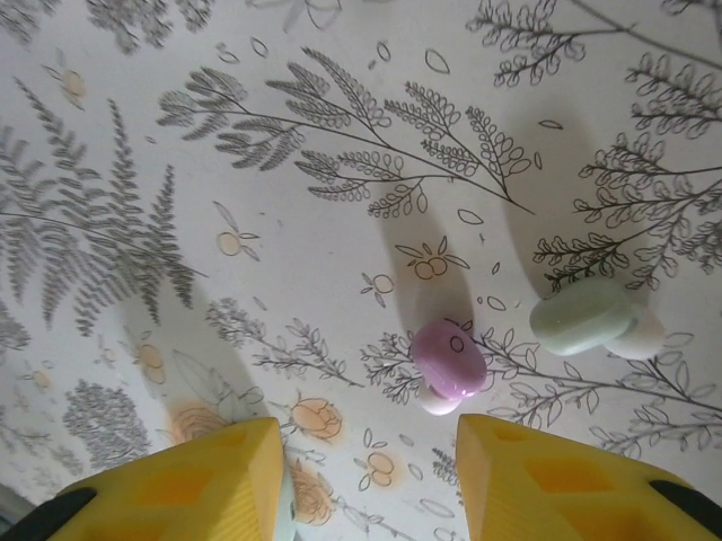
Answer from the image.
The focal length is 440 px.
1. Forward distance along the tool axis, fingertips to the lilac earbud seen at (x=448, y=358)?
~2.0 cm
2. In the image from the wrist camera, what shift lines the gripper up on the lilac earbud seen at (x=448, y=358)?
right 2.0 cm, up 0.6 cm
